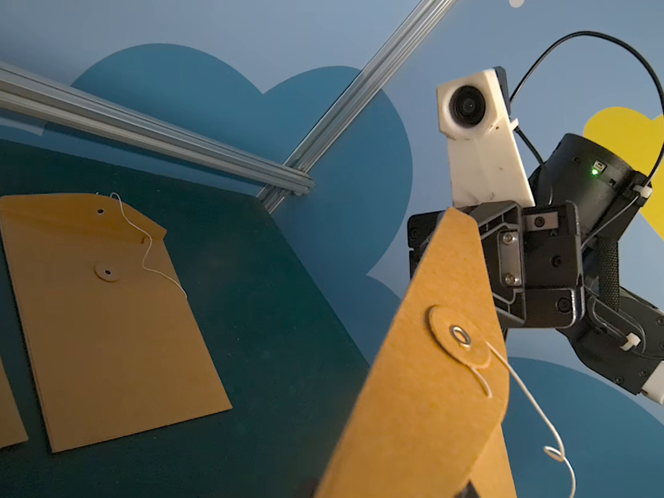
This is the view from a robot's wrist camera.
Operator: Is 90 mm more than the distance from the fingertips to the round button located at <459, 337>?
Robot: Yes.
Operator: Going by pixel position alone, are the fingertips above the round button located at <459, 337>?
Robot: No.
